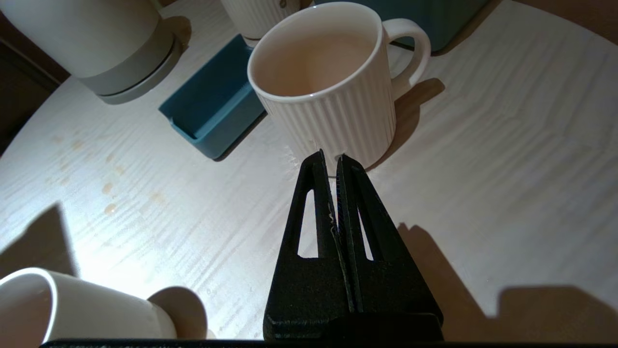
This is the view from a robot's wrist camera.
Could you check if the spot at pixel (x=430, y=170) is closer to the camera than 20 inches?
yes

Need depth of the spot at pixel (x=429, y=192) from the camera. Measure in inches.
9.0 inches

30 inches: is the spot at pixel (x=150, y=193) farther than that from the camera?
no

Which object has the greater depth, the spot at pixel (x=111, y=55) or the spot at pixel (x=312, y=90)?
the spot at pixel (x=111, y=55)

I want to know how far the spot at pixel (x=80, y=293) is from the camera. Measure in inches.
6.5 inches

